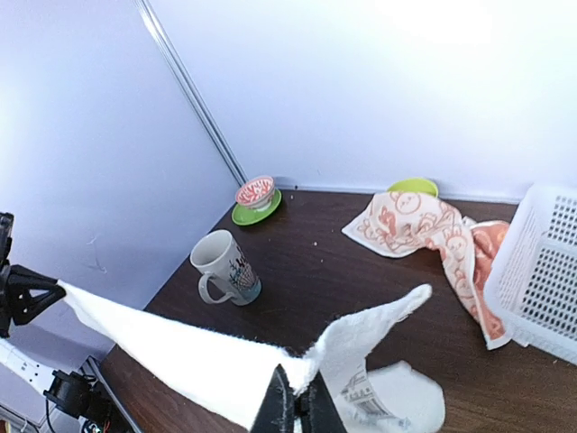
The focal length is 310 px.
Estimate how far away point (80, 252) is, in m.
0.629
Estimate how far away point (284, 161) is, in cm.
84.2
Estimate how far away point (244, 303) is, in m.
0.593
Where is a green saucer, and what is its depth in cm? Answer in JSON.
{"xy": [243, 216], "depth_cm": 82.9}
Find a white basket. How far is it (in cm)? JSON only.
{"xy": [532, 283], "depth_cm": 36.9}
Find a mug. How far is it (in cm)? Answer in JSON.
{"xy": [239, 279], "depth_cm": 55.6}
